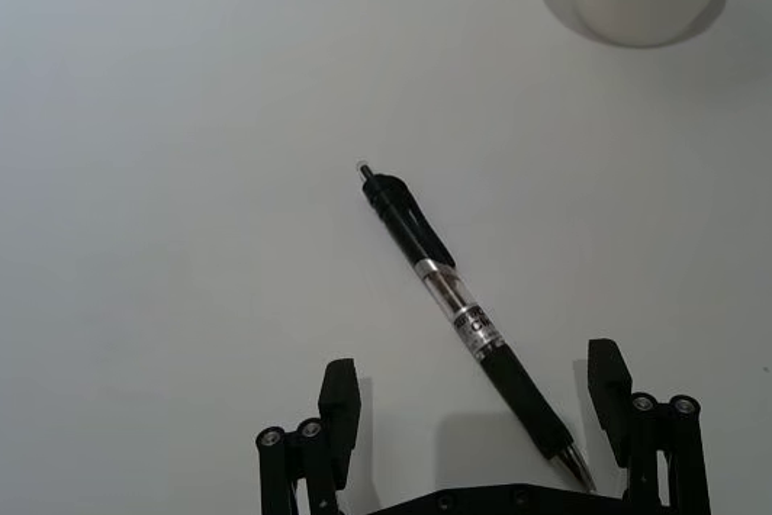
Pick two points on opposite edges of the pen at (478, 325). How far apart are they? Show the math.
Actual size ≈ 1.3 cm
Endpoints: (461, 337), (490, 318)
Size in pixels = √((490 - 461)² + (337 - 318)²) = 35 px
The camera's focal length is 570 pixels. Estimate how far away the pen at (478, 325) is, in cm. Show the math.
Depth = focal length · actual size / size in pixels = 570 · 1.3 / 35 = 21.2 cm
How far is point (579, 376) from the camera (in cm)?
21.6
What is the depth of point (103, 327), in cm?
22.2
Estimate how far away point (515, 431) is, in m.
0.212
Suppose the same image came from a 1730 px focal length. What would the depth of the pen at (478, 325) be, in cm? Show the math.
Depth = focal length · actual size / size in pixels = 1730 · 1.3 / 35 = 64.3 cm
